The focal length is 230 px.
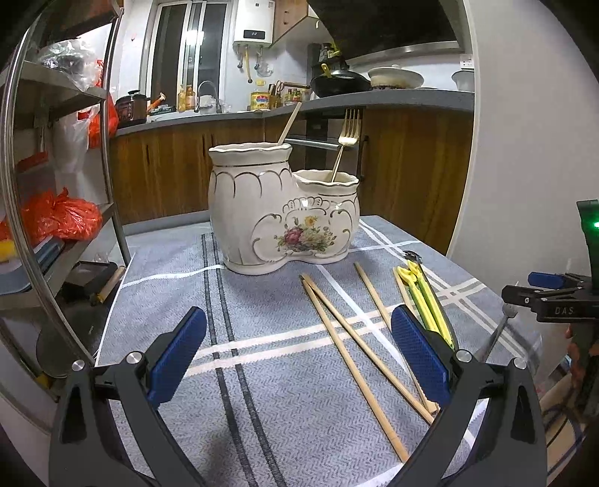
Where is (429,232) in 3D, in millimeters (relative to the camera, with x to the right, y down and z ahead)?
(324, -34, 496)

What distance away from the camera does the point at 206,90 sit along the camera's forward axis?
160.4 cm

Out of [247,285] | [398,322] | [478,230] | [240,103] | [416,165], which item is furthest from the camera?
[240,103]

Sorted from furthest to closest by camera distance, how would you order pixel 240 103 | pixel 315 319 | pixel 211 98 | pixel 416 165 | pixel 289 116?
1. pixel 240 103
2. pixel 211 98
3. pixel 289 116
4. pixel 416 165
5. pixel 315 319

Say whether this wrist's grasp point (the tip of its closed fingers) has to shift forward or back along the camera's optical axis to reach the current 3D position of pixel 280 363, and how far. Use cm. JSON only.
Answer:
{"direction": "forward", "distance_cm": 2.1}

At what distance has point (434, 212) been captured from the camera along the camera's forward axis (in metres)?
0.47

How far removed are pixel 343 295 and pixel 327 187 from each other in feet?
0.36

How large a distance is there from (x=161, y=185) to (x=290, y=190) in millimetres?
1521

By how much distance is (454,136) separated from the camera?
0.37 meters

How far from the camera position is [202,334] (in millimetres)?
105

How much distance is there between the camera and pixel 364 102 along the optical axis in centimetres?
56.3

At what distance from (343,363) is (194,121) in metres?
1.61

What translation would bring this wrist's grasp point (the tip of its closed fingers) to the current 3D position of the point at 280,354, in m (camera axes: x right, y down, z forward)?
(-0.012, 0.046, 0.027)

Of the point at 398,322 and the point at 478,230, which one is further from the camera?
the point at 478,230

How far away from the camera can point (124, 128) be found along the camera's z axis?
3.436 feet

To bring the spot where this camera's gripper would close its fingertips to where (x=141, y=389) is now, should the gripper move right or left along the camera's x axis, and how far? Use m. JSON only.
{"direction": "left", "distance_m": 0.047}

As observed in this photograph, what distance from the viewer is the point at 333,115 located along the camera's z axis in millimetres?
772

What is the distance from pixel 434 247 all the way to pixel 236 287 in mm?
475

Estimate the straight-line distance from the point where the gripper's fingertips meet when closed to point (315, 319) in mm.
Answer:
70

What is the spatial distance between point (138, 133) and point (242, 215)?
153.2cm

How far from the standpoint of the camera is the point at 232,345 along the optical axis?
163mm

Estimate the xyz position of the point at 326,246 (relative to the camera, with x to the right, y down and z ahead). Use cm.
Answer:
(3.3, 0.1, 25.4)

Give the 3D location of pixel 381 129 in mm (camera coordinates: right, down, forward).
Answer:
(244, -334, 568)

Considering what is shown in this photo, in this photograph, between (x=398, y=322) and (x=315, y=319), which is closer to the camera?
(x=398, y=322)

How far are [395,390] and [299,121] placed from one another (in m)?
1.13

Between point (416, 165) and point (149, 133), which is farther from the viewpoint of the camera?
point (149, 133)

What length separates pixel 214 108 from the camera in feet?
5.38
